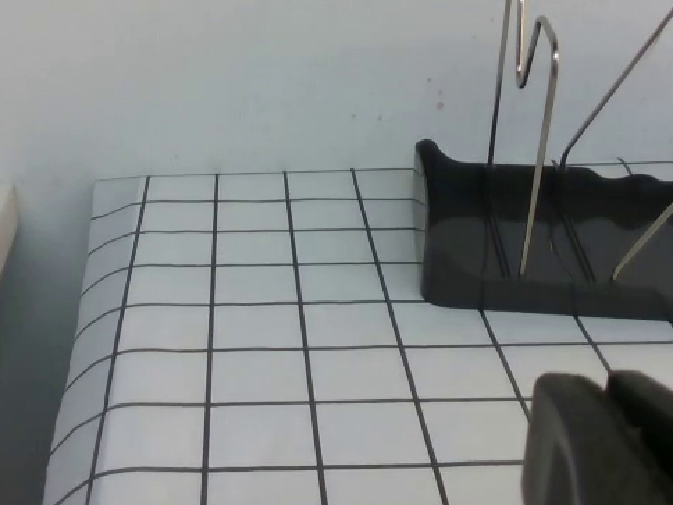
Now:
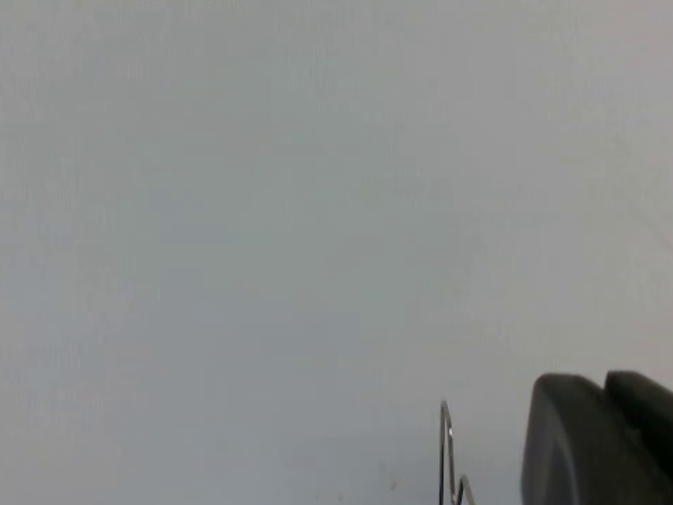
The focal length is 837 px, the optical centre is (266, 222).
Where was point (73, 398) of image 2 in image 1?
out of view
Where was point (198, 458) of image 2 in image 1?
[219, 56]
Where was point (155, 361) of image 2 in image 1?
out of view
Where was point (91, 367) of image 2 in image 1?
out of view
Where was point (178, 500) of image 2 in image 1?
[198, 104]
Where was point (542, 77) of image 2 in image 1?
out of view
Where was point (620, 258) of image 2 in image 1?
out of view
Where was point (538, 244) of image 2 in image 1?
out of view
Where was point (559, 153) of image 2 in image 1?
out of view
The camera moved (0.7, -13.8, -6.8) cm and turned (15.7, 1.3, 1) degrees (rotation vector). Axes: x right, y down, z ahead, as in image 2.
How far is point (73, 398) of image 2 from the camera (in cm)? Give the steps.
Same point in image 1: out of view, so can't triangulate
Estimated depth ≈ 63.2 cm
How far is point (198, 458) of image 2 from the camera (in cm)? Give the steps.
Same point in image 1: (219, 56)
Lens distortion: small
With the camera's turn undone = (219, 56) rotated by (-15.7, -1.3, -1) degrees = (200, 289)
Disparity in y = 289 - 458 = -169 px
Pixels from centre = 289 - 222 = 67 px
Depth = (focal length · move down - pixels from centre · move ahead) / disparity = (837 · (-13.8) - 67 · (-6.8)) / (-169) = (-11550.6 - (-455.6)) / (-169) = -11095 / (-169) = 65.7 cm
